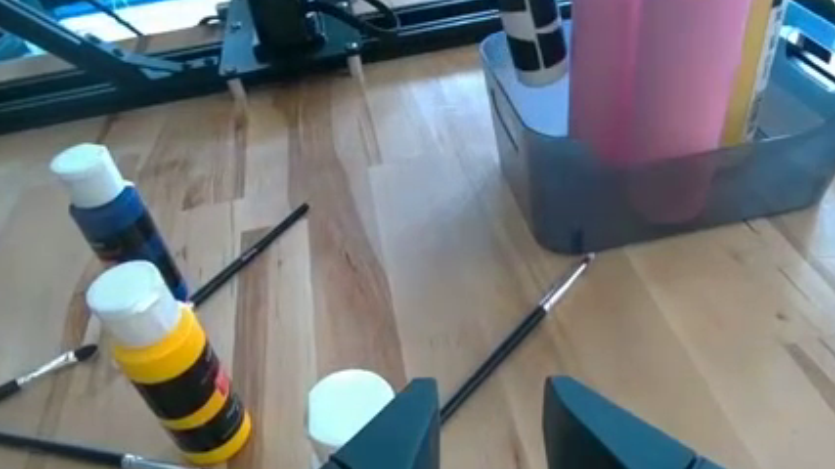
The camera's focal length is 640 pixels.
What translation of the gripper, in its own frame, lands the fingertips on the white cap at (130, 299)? Left 12.3 centimetres, down 2.7 centimetres and forward 11.6 centimetres
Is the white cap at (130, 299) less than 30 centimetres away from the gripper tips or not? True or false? True
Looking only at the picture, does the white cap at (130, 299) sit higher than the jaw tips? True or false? True
